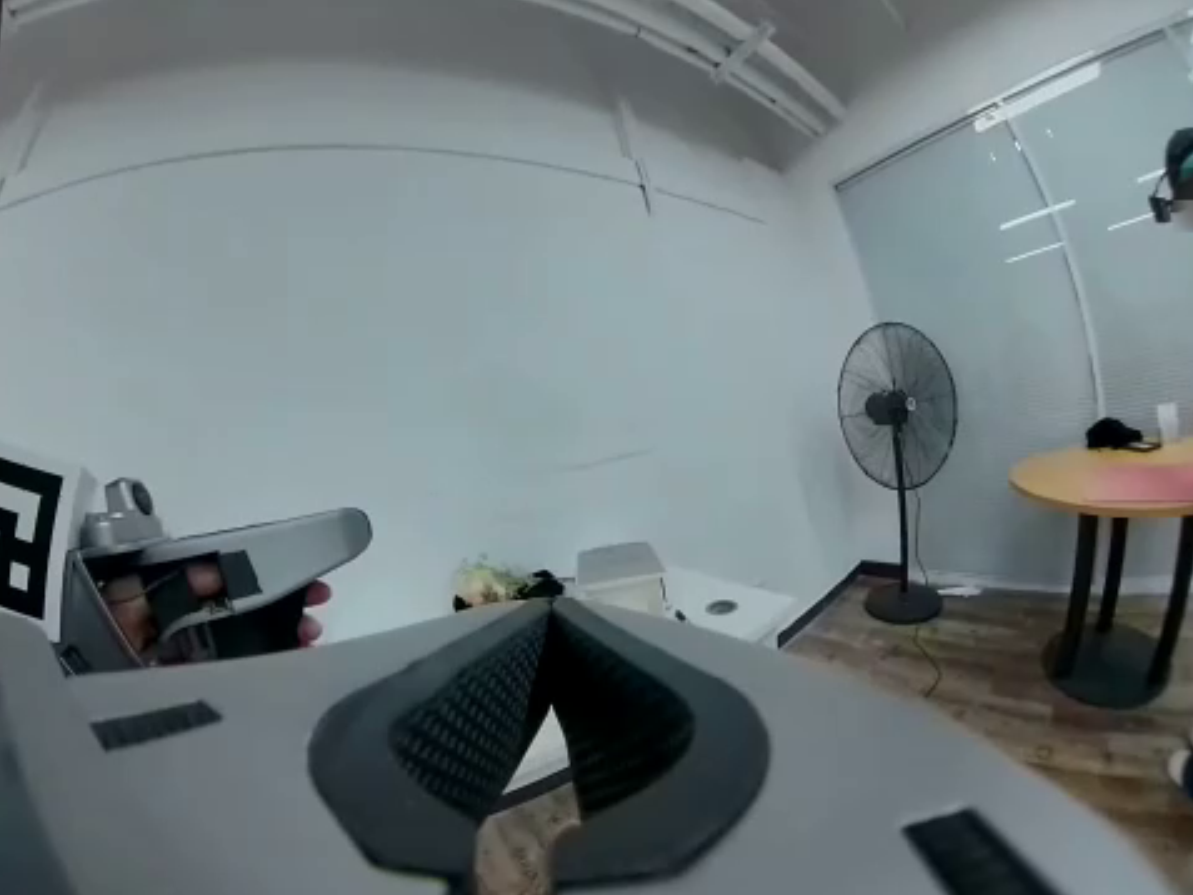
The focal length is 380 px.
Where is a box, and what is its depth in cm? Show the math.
Position in the image: (624, 573)
Opposite edges: (576, 580), (664, 580)
Size in the image = 664 - 576 = 88 px
Real size ~ 19.6 cm
Depth = focal length * real size / size in the image = 380 * 19.6 / 88 = 84.6 cm
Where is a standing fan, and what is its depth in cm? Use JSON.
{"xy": [896, 403], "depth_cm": 142.8}
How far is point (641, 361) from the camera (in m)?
1.32
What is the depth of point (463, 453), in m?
1.02
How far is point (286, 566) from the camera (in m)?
0.13
